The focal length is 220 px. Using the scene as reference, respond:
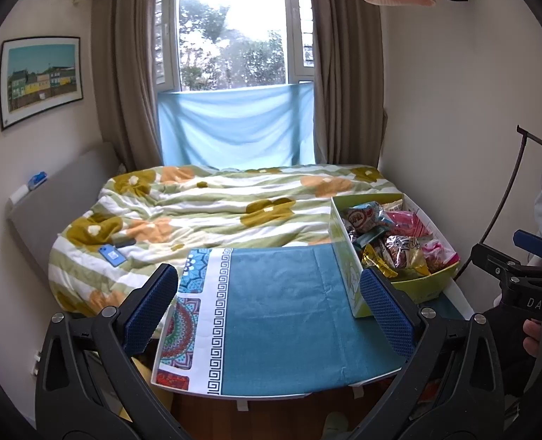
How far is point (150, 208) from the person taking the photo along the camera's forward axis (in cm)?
104.6

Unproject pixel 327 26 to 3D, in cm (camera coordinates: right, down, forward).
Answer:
(34.5, -115.3, 87.6)

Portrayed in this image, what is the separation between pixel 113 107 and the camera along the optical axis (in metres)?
1.030

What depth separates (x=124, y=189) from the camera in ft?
3.307

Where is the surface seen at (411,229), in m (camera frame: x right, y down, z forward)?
(0.309, 0.026, 0.406)

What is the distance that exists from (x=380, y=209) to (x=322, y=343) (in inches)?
12.44

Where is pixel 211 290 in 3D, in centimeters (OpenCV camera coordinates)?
(-13.3, 16.1, 46.1)

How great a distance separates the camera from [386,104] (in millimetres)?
1176

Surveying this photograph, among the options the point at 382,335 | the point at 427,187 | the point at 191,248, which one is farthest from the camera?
the point at 427,187

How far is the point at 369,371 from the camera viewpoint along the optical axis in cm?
28.1

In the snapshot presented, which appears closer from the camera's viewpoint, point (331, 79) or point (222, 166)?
point (331, 79)

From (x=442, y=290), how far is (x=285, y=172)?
1.079m

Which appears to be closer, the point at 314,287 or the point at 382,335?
the point at 382,335

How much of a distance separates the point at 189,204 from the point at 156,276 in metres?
1.020

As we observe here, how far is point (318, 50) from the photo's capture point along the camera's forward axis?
39.48 inches

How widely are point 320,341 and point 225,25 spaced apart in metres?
1.723

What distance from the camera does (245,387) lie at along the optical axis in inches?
11.03

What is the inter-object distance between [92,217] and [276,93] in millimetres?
1375

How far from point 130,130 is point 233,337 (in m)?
1.436

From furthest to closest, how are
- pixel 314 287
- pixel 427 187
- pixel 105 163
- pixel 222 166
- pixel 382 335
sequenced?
pixel 222 166 > pixel 105 163 > pixel 427 187 > pixel 314 287 > pixel 382 335

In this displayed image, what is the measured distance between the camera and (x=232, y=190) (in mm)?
1125

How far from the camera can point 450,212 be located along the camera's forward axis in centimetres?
78.3
